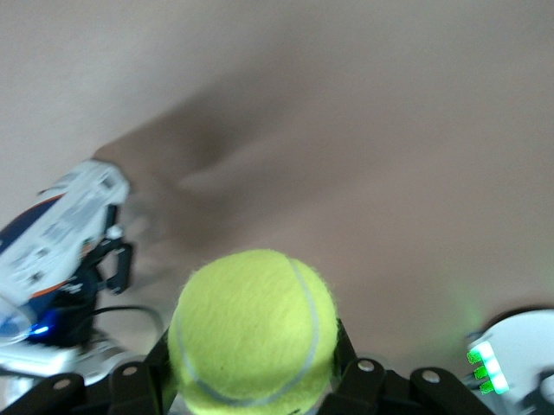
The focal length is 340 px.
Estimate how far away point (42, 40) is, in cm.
34.2
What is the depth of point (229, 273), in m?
0.133
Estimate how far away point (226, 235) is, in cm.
49.5
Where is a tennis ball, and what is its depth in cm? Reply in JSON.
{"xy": [253, 333], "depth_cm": 11.8}
